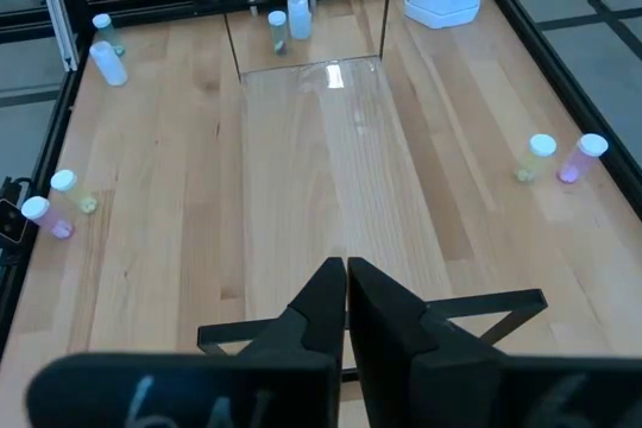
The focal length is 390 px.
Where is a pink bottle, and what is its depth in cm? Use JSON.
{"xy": [590, 148], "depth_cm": 41.6}
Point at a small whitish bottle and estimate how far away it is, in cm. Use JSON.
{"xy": [64, 184], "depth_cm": 44.3}
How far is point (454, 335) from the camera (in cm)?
6.5
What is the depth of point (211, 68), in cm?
62.7
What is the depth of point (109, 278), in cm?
44.1
